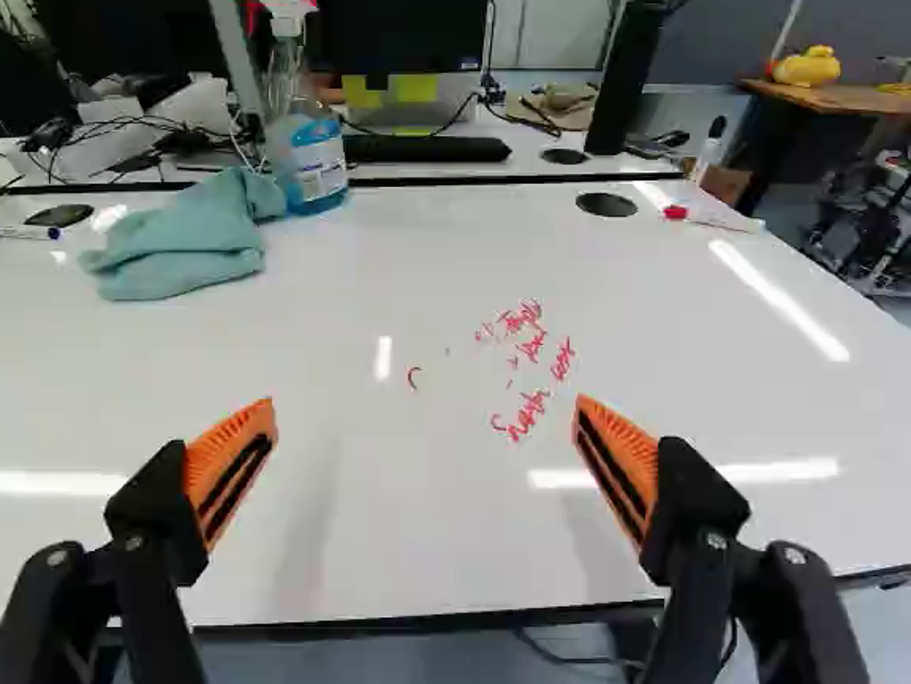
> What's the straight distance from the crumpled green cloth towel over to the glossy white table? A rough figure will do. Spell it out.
One hundred seventy-six millimetres.
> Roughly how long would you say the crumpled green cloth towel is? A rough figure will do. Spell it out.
Two hundred thirty-eight millimetres.
